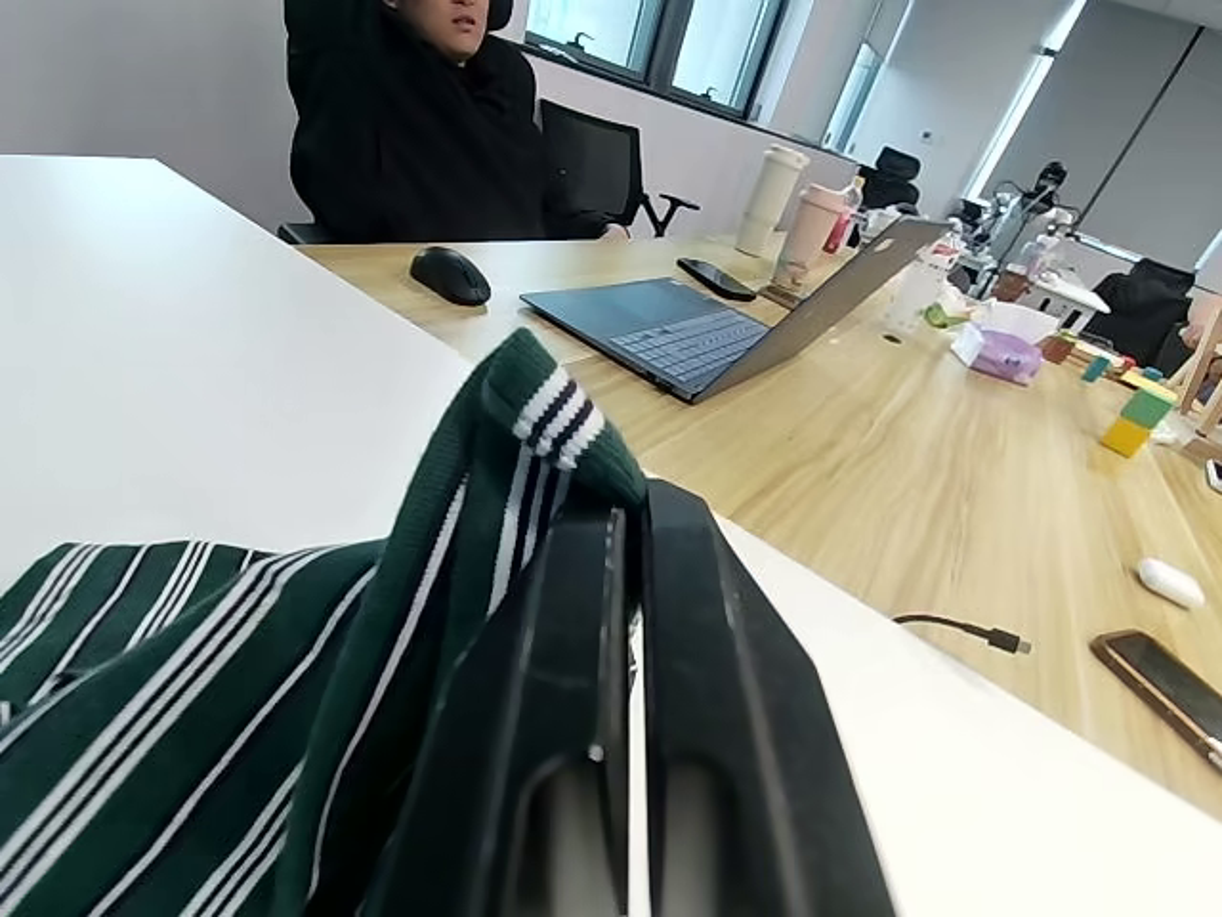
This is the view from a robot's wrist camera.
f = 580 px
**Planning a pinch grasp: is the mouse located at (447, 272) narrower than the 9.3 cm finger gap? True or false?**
True

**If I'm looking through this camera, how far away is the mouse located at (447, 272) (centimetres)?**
63.6 cm

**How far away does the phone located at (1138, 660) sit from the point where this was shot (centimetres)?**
41.5 cm

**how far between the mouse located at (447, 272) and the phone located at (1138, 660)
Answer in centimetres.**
70.2 cm

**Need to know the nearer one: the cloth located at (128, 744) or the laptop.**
The cloth

